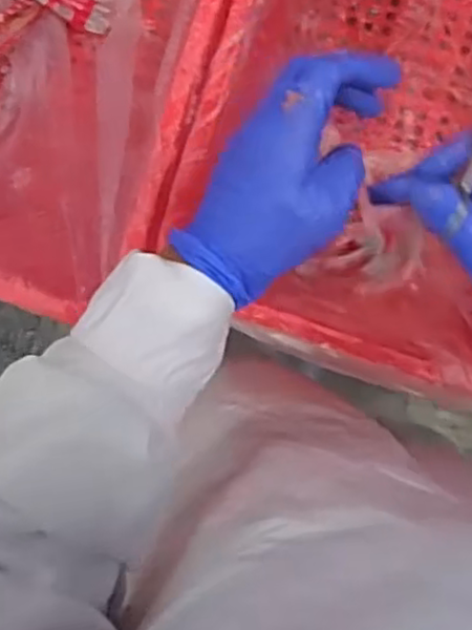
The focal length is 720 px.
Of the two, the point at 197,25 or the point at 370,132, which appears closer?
the point at 197,25

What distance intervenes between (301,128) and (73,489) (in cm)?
20.4

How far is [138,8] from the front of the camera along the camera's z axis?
760 millimetres

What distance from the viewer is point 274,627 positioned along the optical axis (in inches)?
9.78

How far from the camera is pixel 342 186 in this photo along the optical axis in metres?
0.355

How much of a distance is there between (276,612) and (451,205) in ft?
0.642

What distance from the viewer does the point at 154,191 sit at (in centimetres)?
55.7

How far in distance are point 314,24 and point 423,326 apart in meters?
0.336

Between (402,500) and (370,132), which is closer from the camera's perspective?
(402,500)

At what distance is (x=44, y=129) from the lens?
0.702m

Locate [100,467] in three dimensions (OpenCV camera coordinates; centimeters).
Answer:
(-6.4, 6.9, 34.3)

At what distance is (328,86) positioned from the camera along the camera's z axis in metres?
0.352

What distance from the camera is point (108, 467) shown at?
34.4 cm

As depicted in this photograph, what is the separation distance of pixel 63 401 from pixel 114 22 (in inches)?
21.94

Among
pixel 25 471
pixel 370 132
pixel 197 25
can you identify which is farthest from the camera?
pixel 370 132

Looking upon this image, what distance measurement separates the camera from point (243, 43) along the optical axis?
54.6 centimetres

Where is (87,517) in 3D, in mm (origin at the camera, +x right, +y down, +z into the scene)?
(-68, 90, 341)

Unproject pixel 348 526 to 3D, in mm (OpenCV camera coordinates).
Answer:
(45, 85, 321)

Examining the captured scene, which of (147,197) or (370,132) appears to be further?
(370,132)

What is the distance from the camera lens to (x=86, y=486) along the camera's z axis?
1.118 feet

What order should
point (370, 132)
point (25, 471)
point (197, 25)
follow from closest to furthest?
point (25, 471), point (197, 25), point (370, 132)

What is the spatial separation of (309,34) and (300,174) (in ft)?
1.516

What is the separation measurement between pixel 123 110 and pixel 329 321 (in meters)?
0.296
